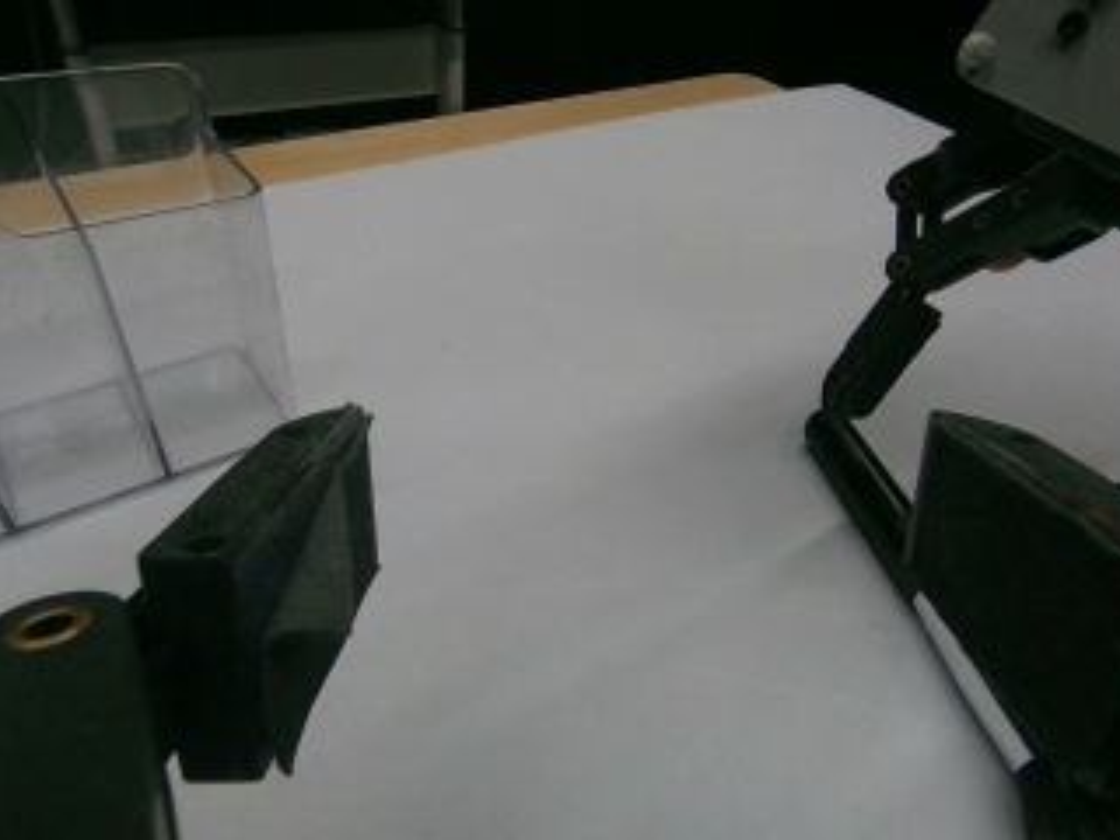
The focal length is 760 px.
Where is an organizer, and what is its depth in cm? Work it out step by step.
Position in the image: (57, 362)
Edge pixels: (24, 79), (61, 512)
Size in pixels = √((61 − 24)² + (512 − 79)²) = 435 px
True size ≈ 11.8 cm
Distance = focal length × true size ÷ size in pixels = 760 × 11.8 ÷ 435 = 20.6 cm
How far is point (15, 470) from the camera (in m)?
0.198
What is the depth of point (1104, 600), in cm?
7.0
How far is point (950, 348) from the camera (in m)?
0.335
